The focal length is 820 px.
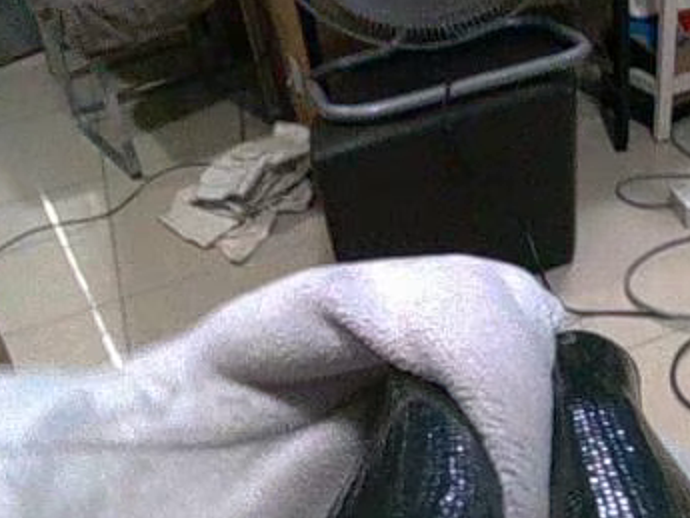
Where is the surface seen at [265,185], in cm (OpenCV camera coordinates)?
(-13.8, -12.8, 146.3)

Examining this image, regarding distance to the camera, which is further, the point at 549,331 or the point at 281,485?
the point at 281,485

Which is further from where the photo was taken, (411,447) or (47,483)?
(47,483)

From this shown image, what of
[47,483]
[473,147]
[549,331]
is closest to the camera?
[549,331]

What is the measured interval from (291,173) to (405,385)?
140.8 centimetres

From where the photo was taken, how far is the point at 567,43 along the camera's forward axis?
1.123m

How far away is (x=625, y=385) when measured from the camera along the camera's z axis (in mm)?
74

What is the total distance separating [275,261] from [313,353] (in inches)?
50.34

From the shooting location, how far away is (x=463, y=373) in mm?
74

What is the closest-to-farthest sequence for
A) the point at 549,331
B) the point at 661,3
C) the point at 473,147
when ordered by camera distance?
the point at 549,331 → the point at 473,147 → the point at 661,3

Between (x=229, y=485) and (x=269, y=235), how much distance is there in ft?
4.358

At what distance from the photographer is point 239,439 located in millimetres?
116

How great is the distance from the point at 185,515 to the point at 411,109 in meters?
0.970

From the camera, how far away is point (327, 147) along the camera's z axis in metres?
1.039

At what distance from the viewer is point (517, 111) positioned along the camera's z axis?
1.053 m

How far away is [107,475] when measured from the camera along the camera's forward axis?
0.453 ft

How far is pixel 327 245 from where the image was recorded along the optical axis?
1383 mm

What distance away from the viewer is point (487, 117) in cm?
104.7

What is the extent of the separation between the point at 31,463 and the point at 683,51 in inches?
58.47

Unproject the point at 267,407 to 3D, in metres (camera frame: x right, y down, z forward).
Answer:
(-0.010, 0.020, 0.111)

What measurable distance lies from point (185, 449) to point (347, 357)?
4.3cm

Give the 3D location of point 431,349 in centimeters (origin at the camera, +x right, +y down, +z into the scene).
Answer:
(0.8, 0.9, 7.7)

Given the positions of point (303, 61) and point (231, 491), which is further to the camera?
point (303, 61)
